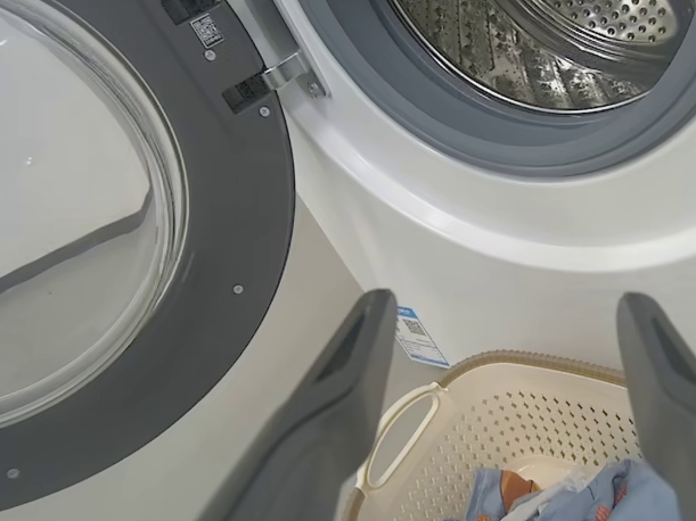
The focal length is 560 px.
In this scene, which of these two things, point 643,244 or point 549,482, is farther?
point 549,482

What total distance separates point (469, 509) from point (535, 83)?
48.1cm

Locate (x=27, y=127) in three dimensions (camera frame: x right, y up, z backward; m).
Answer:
(-0.210, 0.089, -0.432)

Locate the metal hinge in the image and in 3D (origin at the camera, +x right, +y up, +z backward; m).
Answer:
(263, 23), at (-0.065, 0.189, -0.472)

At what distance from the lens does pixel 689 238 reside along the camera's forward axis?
34.5 cm

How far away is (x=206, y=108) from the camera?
0.468 m

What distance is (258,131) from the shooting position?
48.9cm

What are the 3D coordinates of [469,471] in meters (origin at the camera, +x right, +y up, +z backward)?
(0.117, -0.209, -0.540)

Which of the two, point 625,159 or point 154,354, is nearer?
point 625,159

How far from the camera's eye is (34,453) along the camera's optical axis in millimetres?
492

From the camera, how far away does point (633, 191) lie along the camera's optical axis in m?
0.363

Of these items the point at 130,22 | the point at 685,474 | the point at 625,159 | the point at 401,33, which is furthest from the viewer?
the point at 401,33

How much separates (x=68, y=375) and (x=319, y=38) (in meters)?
0.329

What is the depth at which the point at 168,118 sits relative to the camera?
456 mm

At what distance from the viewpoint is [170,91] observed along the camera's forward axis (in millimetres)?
454

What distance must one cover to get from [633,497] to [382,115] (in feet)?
1.192

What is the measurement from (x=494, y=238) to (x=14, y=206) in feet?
1.164

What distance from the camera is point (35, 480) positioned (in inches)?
19.54
